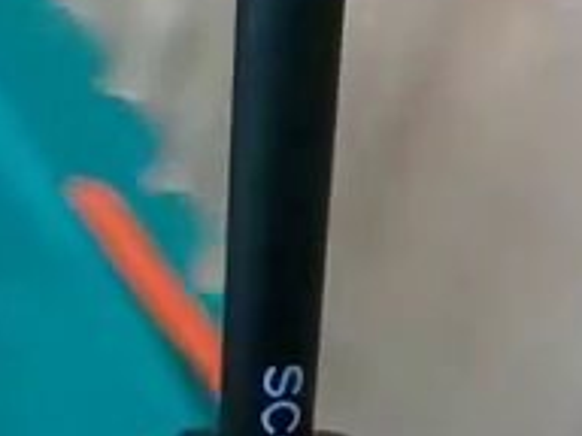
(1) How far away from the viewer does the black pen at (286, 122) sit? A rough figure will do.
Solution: Somewhere near 0.09 m.
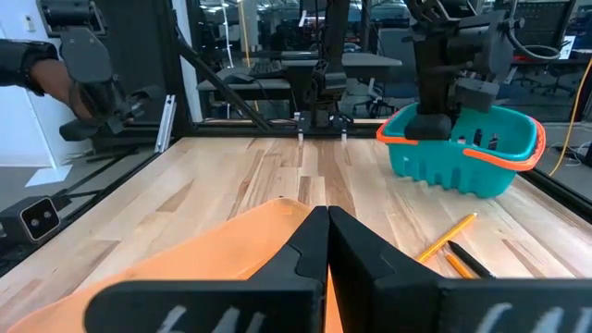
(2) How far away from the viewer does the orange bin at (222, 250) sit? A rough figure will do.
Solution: Somewhere near 0.31 m.
